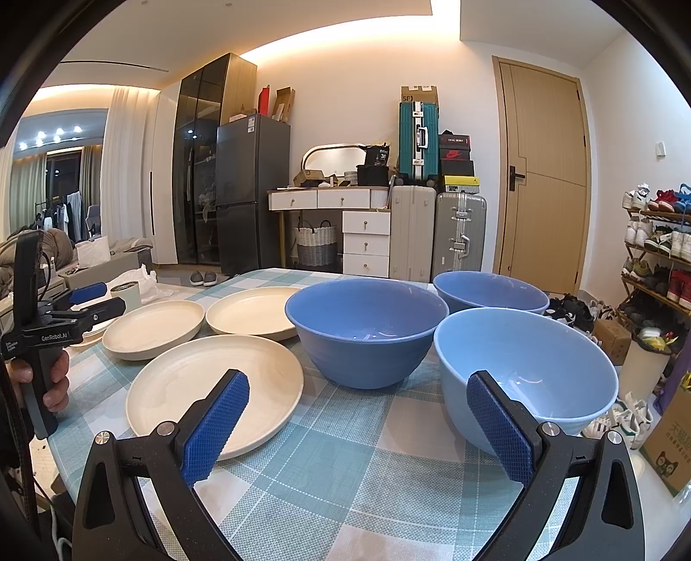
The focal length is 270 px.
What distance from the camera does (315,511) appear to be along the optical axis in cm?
13.6

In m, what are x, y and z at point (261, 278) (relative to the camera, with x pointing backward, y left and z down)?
(-0.673, 0.256, -0.053)

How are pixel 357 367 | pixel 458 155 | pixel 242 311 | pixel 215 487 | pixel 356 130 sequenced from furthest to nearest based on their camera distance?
pixel 356 130
pixel 458 155
pixel 242 311
pixel 357 367
pixel 215 487

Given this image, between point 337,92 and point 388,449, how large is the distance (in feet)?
8.955

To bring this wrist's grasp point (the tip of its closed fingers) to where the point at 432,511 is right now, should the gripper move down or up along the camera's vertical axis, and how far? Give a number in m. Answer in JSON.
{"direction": "down", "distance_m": 0.111}

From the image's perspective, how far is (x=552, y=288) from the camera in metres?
2.084

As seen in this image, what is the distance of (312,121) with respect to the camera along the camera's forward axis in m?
2.119

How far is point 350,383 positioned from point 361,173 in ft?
6.239

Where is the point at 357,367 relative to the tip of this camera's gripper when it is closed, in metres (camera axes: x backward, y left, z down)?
(-0.096, 0.001, 0.024)

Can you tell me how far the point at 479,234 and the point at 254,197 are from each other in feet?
5.975

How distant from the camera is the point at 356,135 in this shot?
6.769 ft

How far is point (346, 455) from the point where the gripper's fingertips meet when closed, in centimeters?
11.0

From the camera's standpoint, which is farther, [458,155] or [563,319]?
[458,155]

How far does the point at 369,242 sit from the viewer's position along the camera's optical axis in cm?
195.3

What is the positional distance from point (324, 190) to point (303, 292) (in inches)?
70.27

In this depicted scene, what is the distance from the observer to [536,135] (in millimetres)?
1649

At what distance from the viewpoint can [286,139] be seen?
2.179m

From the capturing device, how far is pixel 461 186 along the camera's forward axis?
1721mm

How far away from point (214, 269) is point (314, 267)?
1.239 meters

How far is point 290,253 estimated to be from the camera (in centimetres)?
234.5

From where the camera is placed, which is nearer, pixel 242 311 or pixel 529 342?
pixel 529 342

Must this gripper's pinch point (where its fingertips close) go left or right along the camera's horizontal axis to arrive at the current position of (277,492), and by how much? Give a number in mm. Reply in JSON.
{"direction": "left", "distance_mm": 60}

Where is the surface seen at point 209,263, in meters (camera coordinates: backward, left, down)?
(-2.591, 1.648, -0.390)

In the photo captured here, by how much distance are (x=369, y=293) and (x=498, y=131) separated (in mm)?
2372

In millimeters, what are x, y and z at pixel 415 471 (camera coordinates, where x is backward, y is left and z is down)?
(-170, -45, 135)

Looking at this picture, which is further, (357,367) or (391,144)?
(391,144)

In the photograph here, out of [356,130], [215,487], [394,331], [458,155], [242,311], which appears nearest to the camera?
[215,487]
